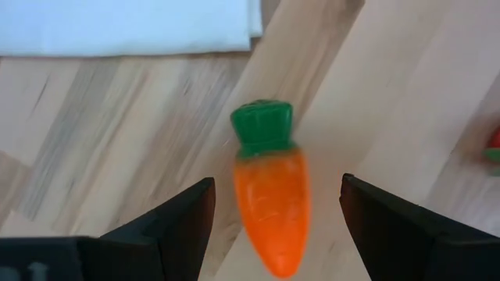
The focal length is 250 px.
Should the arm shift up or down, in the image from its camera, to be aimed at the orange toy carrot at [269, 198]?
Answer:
down
